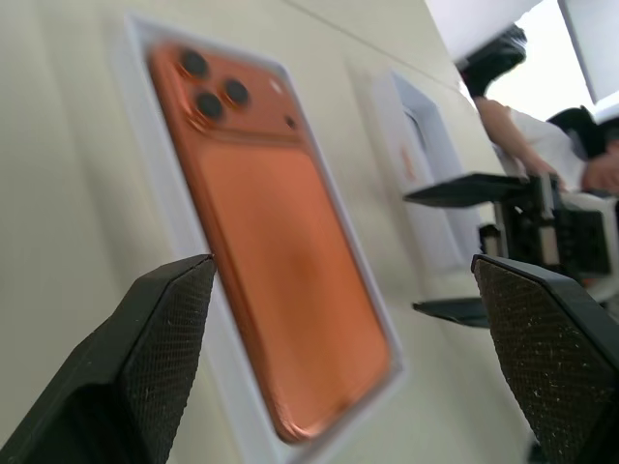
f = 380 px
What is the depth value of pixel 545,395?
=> The depth of pixel 545,395 is 72 millimetres.
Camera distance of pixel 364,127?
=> In camera coordinates, pixel 364,127 has a depth of 303 millimetres.
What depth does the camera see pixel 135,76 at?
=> In this image, the depth of pixel 135,76 is roughly 148 millimetres.
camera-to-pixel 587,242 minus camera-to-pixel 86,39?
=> Pixel 587,242 is more remote from the camera than pixel 86,39 by 55 millimetres.
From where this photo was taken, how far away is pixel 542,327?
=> In camera coordinates, pixel 542,327 has a depth of 73 millimetres.
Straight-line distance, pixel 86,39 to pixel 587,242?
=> The vector from pixel 86,39 to pixel 587,242 has a length of 256 millimetres.
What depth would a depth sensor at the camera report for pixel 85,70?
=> In camera coordinates, pixel 85,70 has a depth of 142 millimetres.
